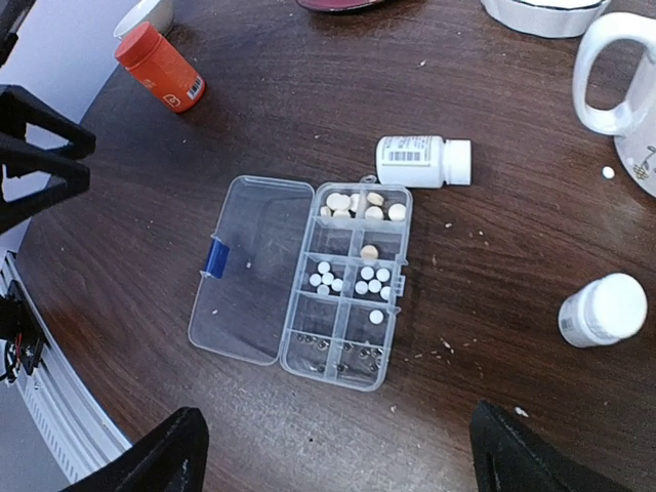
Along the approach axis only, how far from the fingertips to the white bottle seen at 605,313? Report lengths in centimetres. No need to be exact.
The white bottle seen at 605,313 is 3 cm ahead.
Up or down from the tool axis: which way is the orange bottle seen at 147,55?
Go up.
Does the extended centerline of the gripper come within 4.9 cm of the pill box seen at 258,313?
no
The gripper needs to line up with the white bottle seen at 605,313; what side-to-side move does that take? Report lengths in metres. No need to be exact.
0.12 m right or so.
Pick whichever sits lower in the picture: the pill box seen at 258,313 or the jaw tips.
In the picture, the jaw tips appear lower than the pill box seen at 258,313.
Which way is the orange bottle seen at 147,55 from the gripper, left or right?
The orange bottle seen at 147,55? left.
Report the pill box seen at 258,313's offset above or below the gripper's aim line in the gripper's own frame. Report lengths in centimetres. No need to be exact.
Move 6 cm down.
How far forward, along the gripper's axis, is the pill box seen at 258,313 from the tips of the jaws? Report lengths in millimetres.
139 mm ahead.
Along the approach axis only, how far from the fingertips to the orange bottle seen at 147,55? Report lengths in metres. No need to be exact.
About 0.27 m, forward only.
